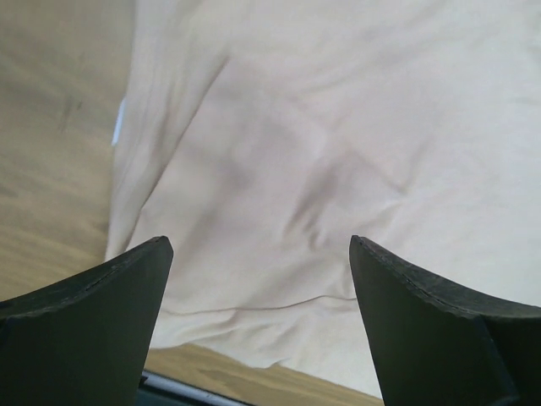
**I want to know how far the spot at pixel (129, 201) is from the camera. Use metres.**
0.231 metres

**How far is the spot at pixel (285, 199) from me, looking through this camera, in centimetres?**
25.1 centimetres

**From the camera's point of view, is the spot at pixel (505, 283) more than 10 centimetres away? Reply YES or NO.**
YES

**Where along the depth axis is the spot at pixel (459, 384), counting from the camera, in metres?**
0.069 metres

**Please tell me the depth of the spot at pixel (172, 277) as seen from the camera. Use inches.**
10.0 inches

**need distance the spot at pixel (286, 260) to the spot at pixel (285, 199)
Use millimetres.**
52 millimetres

